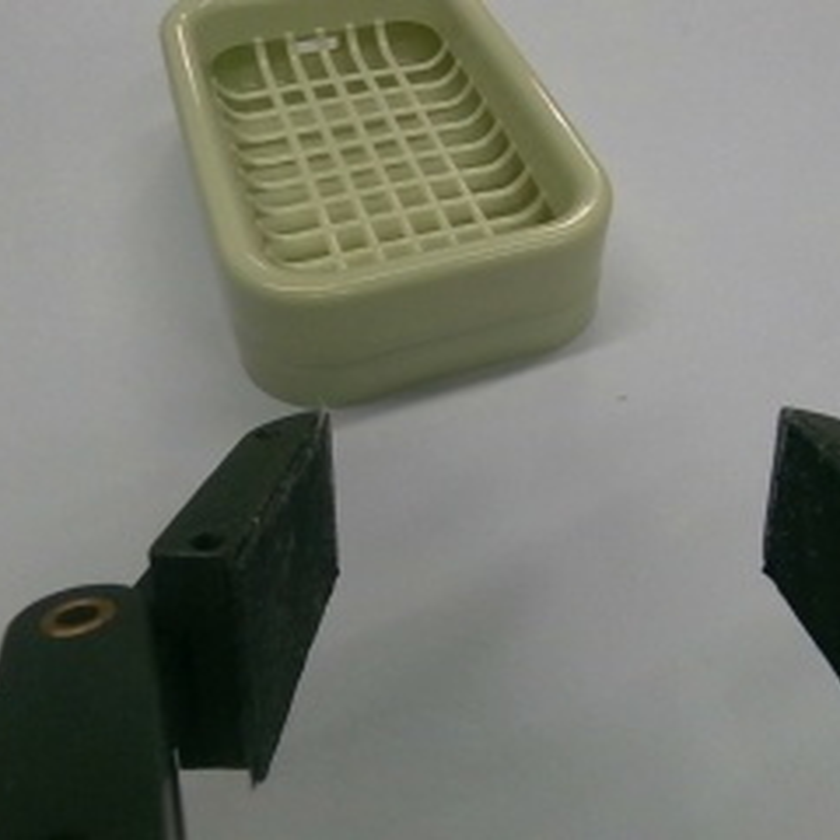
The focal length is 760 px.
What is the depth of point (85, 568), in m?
0.14
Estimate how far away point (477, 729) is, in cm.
12.9
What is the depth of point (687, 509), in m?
0.15
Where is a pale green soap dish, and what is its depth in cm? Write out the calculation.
Position in the image: (407, 190)
Edges: (212, 216), (568, 123)
Span in the image = √((568 − 212)² + (216 − 123)²) = 368 px
Physical span ≈ 8.2 cm
Distance from the camera = focal length × physical span ÷ span in the image = 760 × 8.2 ÷ 368 = 16.9 cm
